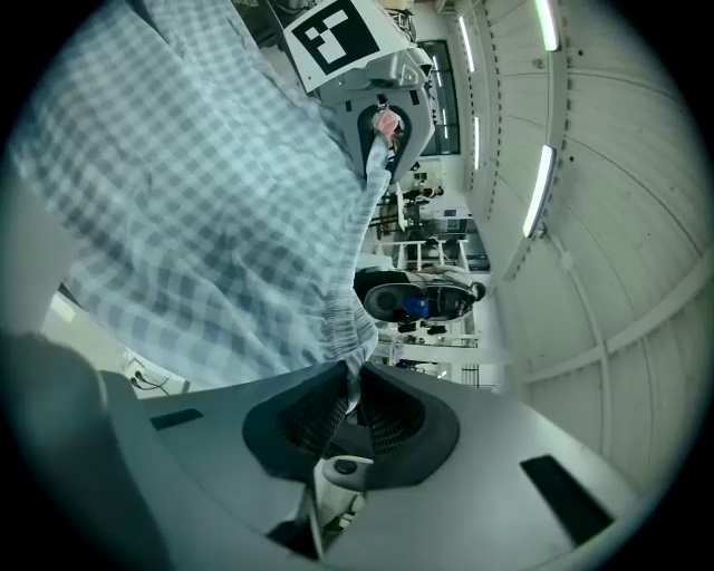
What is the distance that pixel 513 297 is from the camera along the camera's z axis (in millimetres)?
2465

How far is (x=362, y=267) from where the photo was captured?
180.4 centimetres

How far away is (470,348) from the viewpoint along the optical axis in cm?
235.2

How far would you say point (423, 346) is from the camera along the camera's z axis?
2.641m

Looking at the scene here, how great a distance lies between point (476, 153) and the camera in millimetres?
2748

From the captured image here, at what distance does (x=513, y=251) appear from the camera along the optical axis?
7.748 feet

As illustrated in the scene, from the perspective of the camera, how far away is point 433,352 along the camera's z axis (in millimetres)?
2542

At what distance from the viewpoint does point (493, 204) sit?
3.154 meters
